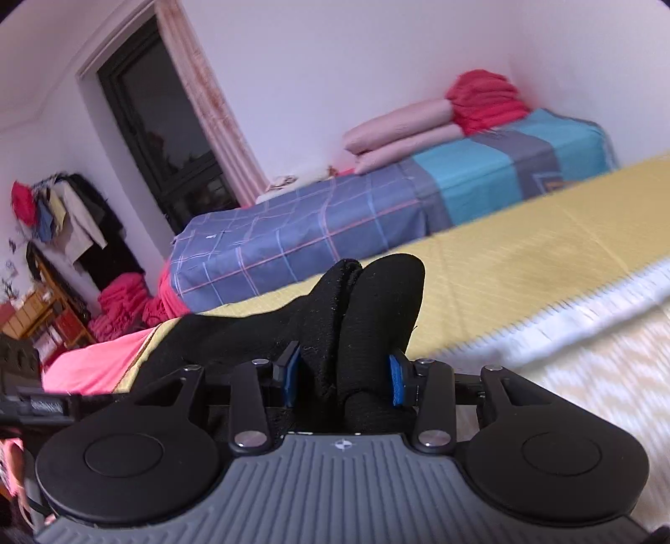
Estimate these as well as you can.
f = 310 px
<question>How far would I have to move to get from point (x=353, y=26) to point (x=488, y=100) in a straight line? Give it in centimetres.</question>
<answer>approximately 71.5 cm</answer>
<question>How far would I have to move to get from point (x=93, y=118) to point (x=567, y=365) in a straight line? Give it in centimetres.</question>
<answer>approximately 255.6 cm</answer>
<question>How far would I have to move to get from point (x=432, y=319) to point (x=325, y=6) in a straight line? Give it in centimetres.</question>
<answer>approximately 153.4 cm</answer>
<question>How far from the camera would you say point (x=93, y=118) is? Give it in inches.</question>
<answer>approximately 57.3 in</answer>
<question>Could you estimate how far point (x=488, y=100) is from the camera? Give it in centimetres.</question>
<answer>approximately 110.7 cm</answer>
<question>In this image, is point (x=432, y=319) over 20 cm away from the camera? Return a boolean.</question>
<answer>true</answer>
